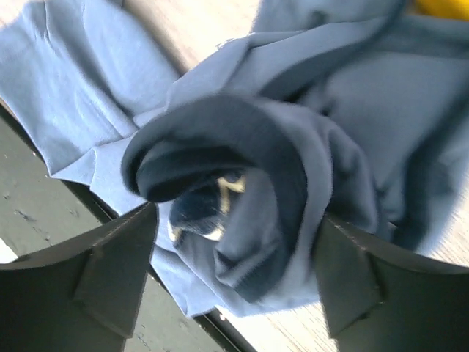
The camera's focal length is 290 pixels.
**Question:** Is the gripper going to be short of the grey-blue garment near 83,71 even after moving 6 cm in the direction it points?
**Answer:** Yes

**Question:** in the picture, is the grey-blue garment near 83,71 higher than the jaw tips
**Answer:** Yes.

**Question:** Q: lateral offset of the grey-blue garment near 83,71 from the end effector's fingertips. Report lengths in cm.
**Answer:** Should be 12.4 cm left.

